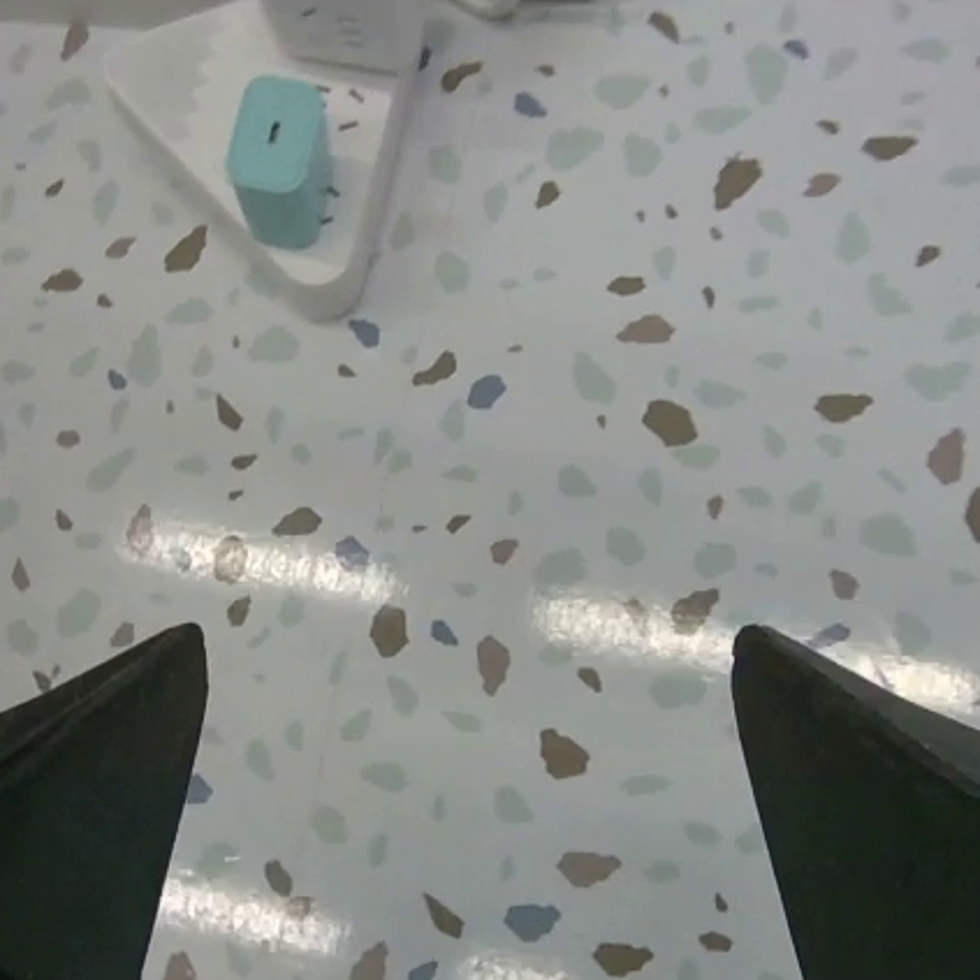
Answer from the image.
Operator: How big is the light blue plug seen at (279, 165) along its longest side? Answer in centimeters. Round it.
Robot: approx. 6 centimeters
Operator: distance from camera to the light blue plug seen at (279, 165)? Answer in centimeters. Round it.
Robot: approx. 30 centimeters
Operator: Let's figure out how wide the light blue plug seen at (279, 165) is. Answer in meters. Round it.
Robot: approx. 0.04 meters
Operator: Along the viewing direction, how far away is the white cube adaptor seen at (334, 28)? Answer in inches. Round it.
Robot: approx. 13 inches
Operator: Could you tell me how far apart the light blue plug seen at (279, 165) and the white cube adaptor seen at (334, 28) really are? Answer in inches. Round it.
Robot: approx. 3 inches
